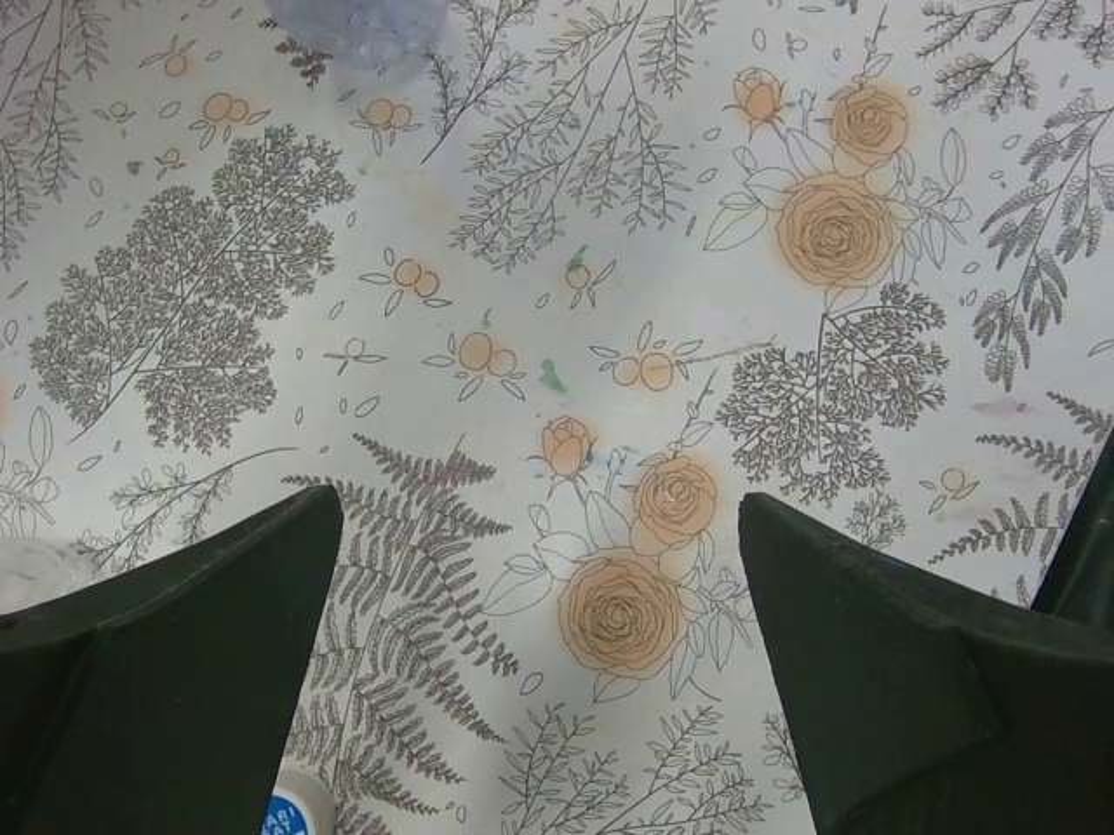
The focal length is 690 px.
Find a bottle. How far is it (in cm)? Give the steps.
Location: (357, 26)
Endpoints: (289, 35), (439, 35)
Span in pixels = 439 - 289 = 150 px
Real span ~ 5.5 cm
Distance from the camera = focal length * real span / span in pixels = 690 * 5.5 / 150 = 25.3 cm
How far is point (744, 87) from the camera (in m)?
0.238
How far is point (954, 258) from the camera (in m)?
0.228
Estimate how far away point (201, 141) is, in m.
0.244
